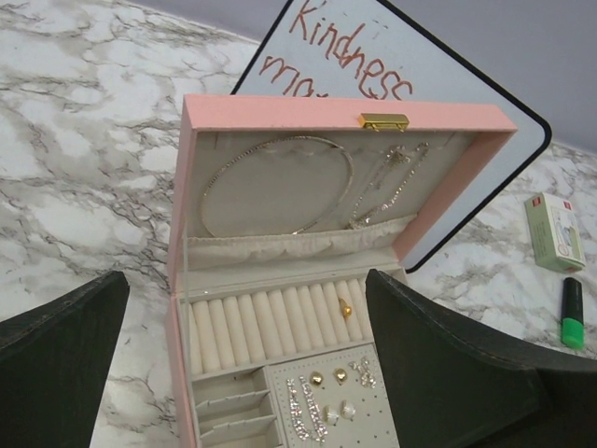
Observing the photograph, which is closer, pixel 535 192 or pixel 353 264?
pixel 353 264

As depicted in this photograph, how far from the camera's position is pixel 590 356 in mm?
560

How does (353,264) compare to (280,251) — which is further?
(353,264)

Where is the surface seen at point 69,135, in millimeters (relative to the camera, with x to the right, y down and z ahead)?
(-256, -99, 430)

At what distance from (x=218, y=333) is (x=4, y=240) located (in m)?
0.228

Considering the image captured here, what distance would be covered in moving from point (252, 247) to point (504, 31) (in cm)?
53.0

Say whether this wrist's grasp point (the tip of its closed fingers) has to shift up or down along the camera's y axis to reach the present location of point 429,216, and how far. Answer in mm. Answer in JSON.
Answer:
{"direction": "up", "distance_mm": 27}

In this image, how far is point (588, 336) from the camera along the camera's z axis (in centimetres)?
57.6

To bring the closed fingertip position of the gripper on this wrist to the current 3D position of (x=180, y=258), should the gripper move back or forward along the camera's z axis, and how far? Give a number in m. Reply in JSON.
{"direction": "forward", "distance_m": 0.154}

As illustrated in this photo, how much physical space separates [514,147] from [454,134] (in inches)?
5.80

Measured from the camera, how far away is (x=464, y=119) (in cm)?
27.5

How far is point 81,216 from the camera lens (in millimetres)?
395

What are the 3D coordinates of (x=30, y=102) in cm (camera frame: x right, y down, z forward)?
(-30.4, -13.8, 43.1)

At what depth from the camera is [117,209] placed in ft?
1.355

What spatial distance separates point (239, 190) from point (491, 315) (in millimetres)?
408

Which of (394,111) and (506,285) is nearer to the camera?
(394,111)

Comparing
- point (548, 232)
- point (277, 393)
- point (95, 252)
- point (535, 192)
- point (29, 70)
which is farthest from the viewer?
point (535, 192)

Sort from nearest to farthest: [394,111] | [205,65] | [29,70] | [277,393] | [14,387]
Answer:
1. [14,387]
2. [394,111]
3. [277,393]
4. [29,70]
5. [205,65]

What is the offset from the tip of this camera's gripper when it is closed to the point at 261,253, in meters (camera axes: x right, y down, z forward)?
(-0.011, 0.003, 0.178)

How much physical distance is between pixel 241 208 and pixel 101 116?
0.911 feet

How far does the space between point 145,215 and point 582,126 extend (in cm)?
77.2

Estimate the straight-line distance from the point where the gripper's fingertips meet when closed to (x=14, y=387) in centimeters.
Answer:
8.2

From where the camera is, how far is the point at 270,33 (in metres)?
0.447

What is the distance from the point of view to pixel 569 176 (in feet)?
2.431

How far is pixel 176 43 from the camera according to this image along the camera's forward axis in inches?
21.76

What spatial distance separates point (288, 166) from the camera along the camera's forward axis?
0.271m

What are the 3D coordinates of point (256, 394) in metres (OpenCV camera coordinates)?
(-0.033, 0.130, 0.306)
